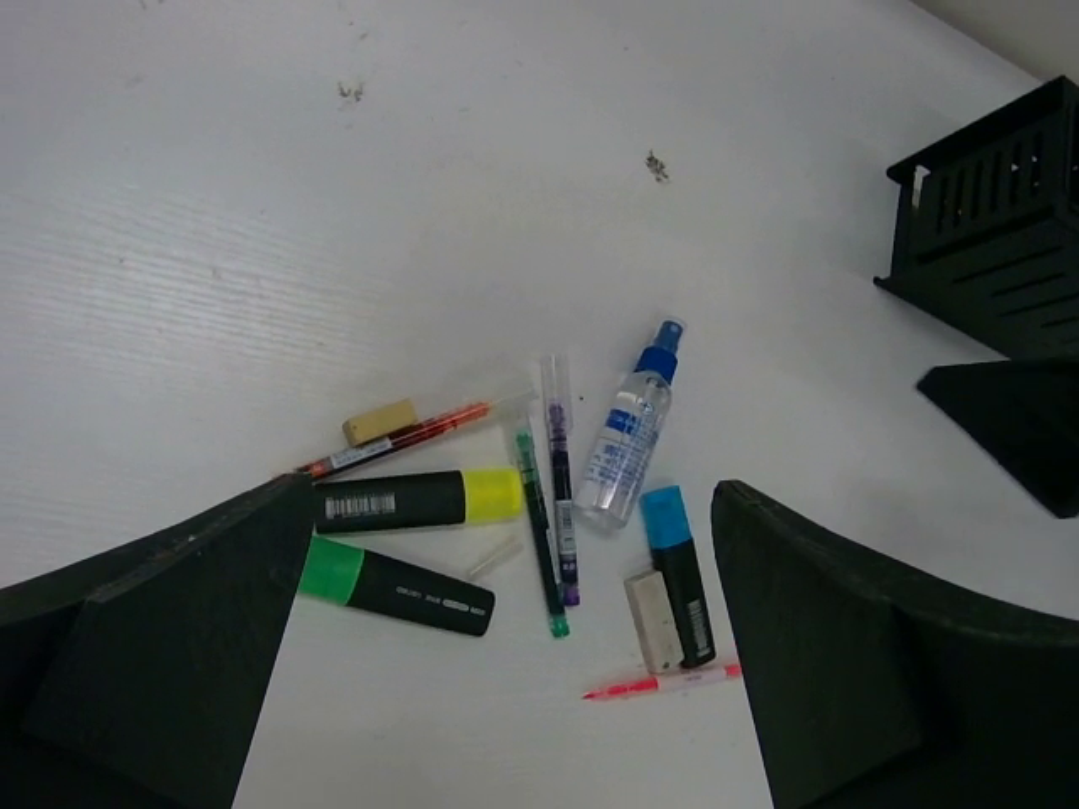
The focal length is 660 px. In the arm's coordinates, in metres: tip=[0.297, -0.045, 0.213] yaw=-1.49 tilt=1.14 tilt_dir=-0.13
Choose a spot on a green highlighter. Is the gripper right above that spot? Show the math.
Green highlighter: pixel (343, 573)
Spot straight below the gripper: (357, 521)
Gap right in the picture: about -0.006 m
Gap up in the picture: about -0.025 m
Picture right, in the arm's axes = (cos(yaw), sin(yaw)) = (cos(-1.49), sin(-1.49)) = (0.081, -0.997)
Picture up, in the arm's axes = (-sin(yaw), cos(yaw)) = (0.997, 0.081)
Move = gap right * picture right + gap up * picture up = -0.006 * (0.081, -0.997) + (-0.025) * (0.997, 0.081) = (-0.025, 0.004) m
New position = tip + move = (0.297, -0.045) + (-0.025, 0.004) = (0.272, -0.041) m
Distance to move = sqrt((-0.025)^2 + 0.004^2) = 0.025 m
Lined up (within 0.02 m)? 0.025 >= 0.02, so no
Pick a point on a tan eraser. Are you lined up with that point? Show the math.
Tan eraser: pixel (380, 422)
Spot straight below the gripper: (357, 521)
Gap right in the picture: about 0.006 m
Gap up in the picture: about 0.047 m
Picture right, in the arm's axes = (cos(yaw), sin(yaw)) = (cos(-1.49), sin(-1.49)) = (0.081, -0.997)
Picture up, in the arm's axes = (-sin(yaw), cos(yaw)) = (0.997, 0.081)
Move = gap right * picture right + gap up * picture up = 0.006 * (0.081, -0.997) + 0.047 * (0.997, 0.081) = (0.047, -0.002) m
New position = tip + move = (0.297, -0.045) + (0.047, -0.002) = (0.344, -0.047) m
Distance to move = sqrt(0.047^2 + (-0.002)^2) = 0.047 m
Lined up (within 0.02 m)? 0.047 >= 0.02, so no
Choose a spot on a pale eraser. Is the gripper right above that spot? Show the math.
Pale eraser: pixel (646, 590)
Spot straight below the gripper: (357, 521)
Gap right in the picture: about 0.164 m
Gap up in the picture: about -0.034 m
Picture right, in the arm's axes = (cos(yaw), sin(yaw)) = (cos(-1.49), sin(-1.49)) = (0.081, -0.997)
Picture up, in the arm's axes = (-sin(yaw), cos(yaw)) = (0.997, 0.081)
Move = gap right * picture right + gap up * picture up = 0.164 * (0.081, -0.997) + (-0.034) * (0.997, 0.081) = (-0.021, -0.166) m
New position = tip + move = (0.297, -0.045) + (-0.021, -0.166) = (0.276, -0.211) m
Distance to move = sqrt((-0.021)^2 + (-0.166)^2) = 0.167 m
Lined up (within 0.02 m)? 0.167 >= 0.02, so no
